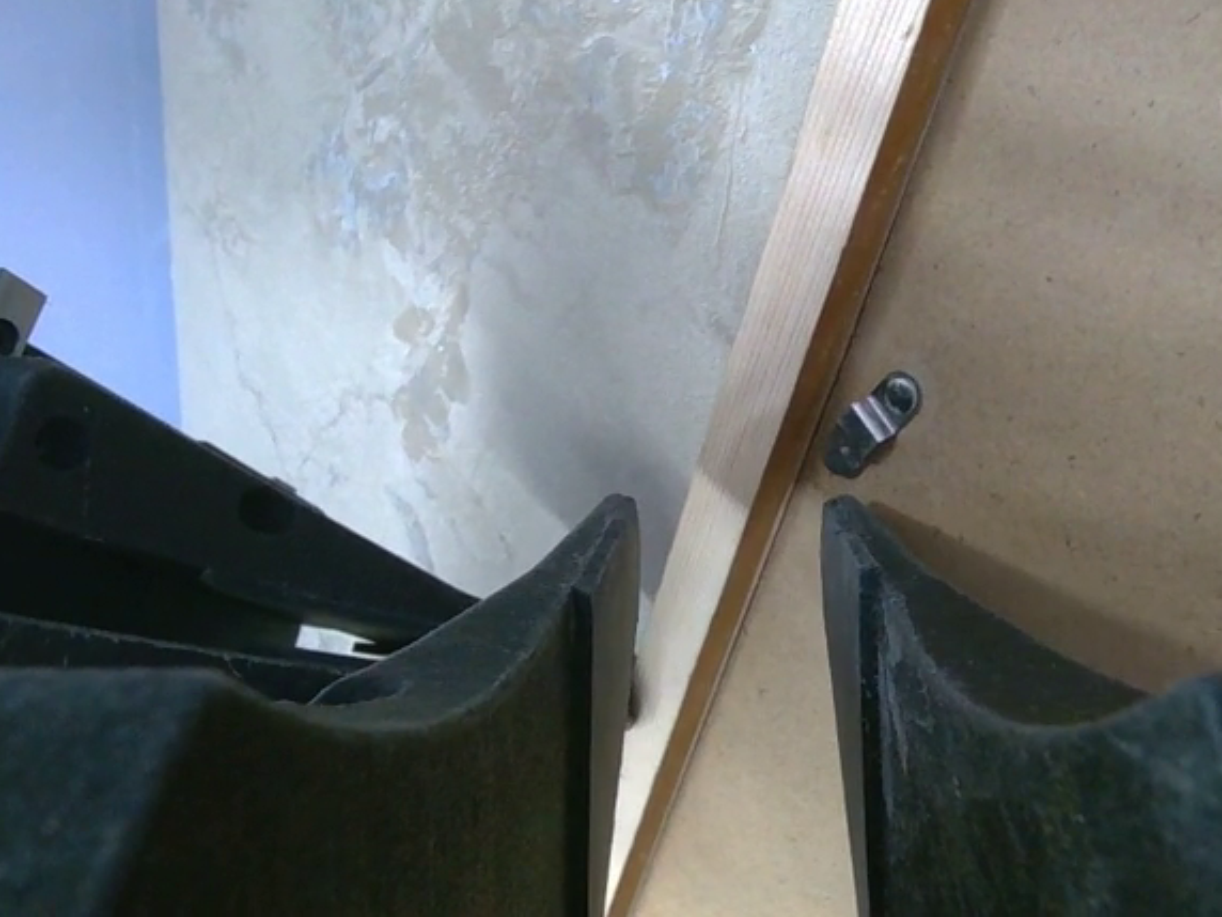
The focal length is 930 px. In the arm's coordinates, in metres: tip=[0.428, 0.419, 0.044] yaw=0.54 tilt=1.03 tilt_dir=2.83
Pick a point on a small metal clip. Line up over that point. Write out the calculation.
Small metal clip: pixel (876, 415)
Where the gripper would land: (773, 502)
Offset right in the image: about 0.017 m
Offset up in the image: about 0.017 m
Image right, in the arm's axes = (cos(yaw), sin(yaw)) = (cos(0.54), sin(0.54)) = (0.858, 0.514)
Image up, in the arm's axes = (-sin(yaw), cos(yaw)) = (-0.514, 0.858)
Move = offset right * image right + offset up * image up = 0.017 * (0.858, 0.514) + 0.017 * (-0.514, 0.858) = (0.006, 0.023) m
Goal = tip + move = (0.428, 0.419) + (0.006, 0.023) = (0.434, 0.442) m
Distance to move = sqrt(0.006^2 + 0.023^2) = 0.024 m
Lined up before moving (within 0.02 m)? 0.024 >= 0.02, so no
